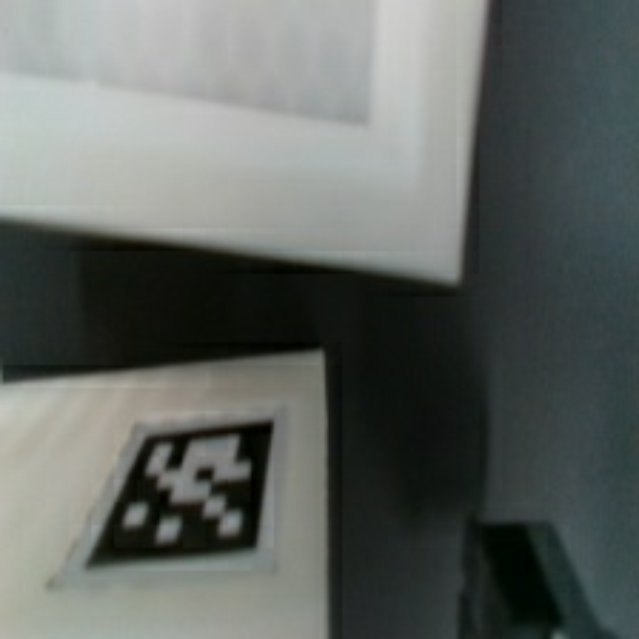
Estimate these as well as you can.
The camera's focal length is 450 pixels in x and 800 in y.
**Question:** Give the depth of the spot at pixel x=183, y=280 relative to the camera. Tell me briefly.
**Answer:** Somewhere near 83 mm.

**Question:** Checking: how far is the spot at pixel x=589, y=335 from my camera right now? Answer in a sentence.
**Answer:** It's about 85 mm away.

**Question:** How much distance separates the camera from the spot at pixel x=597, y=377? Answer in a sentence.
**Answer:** Its depth is about 87 mm.

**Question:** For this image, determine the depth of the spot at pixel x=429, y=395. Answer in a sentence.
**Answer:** The spot at pixel x=429, y=395 sits about 87 mm away.

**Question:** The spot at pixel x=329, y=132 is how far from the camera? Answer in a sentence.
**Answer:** That's 76 mm.

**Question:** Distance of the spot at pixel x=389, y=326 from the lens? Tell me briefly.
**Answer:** Estimated at 85 mm.

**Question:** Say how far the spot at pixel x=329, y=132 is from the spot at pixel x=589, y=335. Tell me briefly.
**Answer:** Approximately 54 mm.

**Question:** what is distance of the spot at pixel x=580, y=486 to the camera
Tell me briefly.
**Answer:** Approximately 90 mm.

